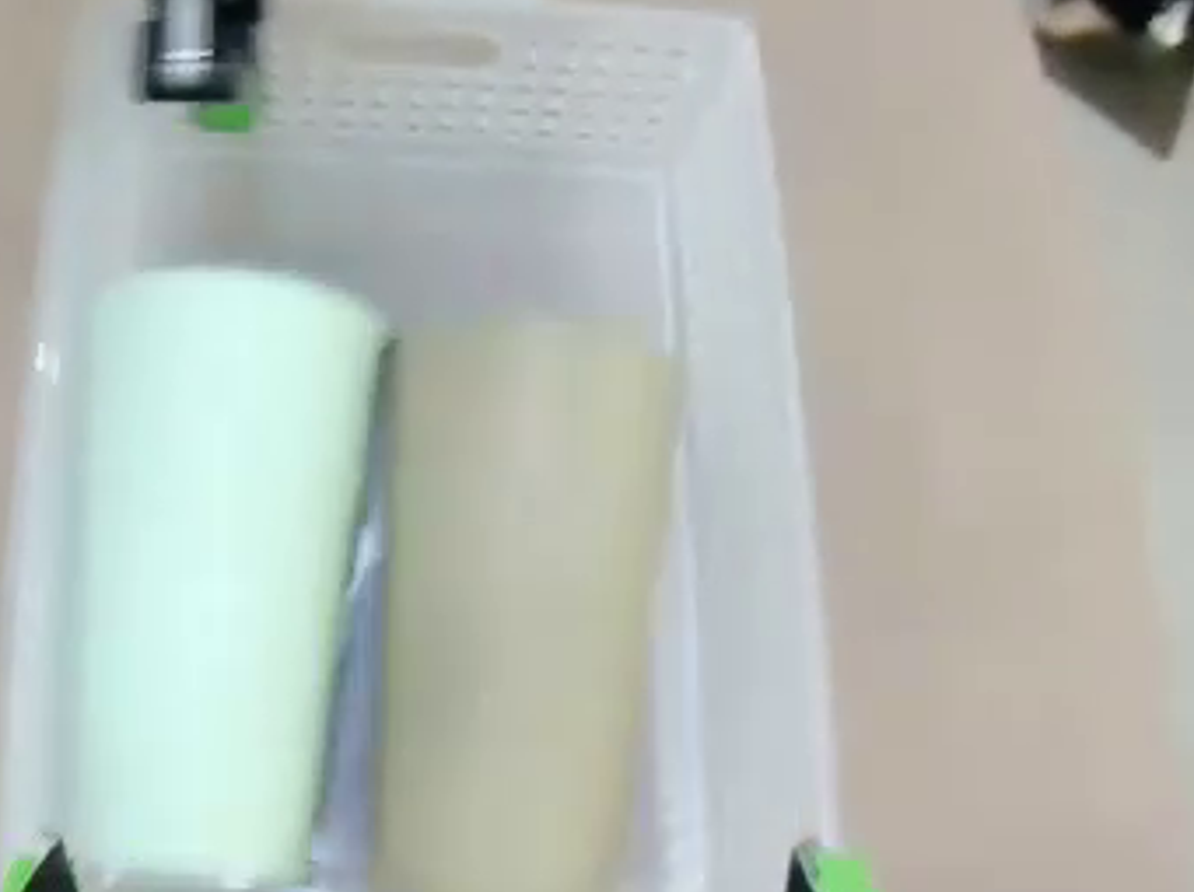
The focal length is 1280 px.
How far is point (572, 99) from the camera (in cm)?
41.4
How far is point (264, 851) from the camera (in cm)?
30.7
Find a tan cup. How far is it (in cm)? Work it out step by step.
Pixel: (530, 425)
Endpoints: (391, 614), (650, 623)
Size in the image = sqrt((650 - 391)**2 + (623 - 614)**2) = 259 px
Physical size ~ 6.7 cm
Distance from the camera = focal length * physical size / size in the image = 1280 * 6.7 / 259 = 33.1 cm
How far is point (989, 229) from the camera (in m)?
0.481
